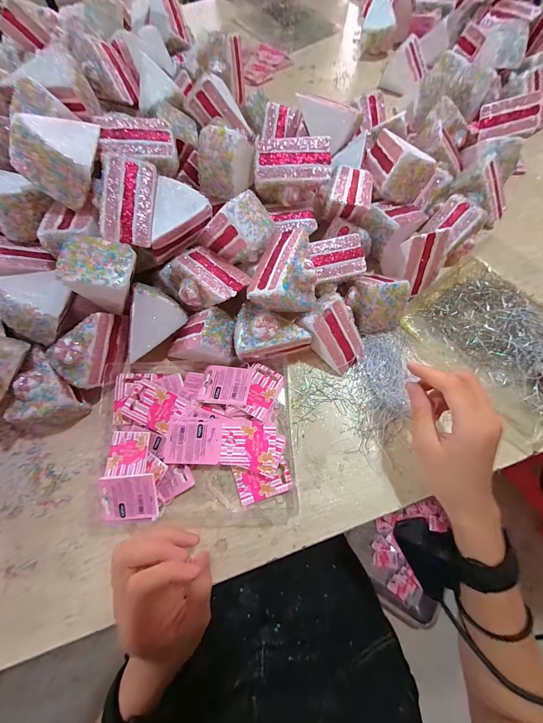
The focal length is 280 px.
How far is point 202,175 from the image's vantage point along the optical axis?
336 mm

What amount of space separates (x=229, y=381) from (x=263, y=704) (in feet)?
1.13

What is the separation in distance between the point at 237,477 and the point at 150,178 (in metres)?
0.33

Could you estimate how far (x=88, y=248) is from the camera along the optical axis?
27.4 cm

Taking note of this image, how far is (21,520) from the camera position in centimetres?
30.6

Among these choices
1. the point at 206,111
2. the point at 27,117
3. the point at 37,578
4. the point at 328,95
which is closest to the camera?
the point at 27,117

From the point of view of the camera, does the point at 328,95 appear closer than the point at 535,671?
No

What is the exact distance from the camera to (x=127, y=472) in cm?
29.4

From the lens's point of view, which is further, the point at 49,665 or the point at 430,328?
the point at 49,665

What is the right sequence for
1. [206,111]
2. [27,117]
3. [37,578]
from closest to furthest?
[27,117] → [37,578] → [206,111]

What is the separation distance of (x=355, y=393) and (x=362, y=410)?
0.070 ft

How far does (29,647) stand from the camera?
267mm

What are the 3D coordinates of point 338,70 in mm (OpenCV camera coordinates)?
(139, -604, 581)

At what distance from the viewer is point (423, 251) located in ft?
1.06

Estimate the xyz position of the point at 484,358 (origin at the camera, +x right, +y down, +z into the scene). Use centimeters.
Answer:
(26.1, -0.4, 34.3)

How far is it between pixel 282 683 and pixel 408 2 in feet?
3.59

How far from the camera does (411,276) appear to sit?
0.34m

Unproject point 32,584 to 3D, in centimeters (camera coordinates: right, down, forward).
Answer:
(-24.2, 22.5, 28.4)

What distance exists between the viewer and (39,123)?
0.833 feet

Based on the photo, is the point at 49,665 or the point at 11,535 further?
the point at 49,665

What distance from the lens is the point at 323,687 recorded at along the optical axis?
31.2cm

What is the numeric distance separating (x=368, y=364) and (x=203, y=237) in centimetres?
24.8

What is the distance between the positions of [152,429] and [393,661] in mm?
404
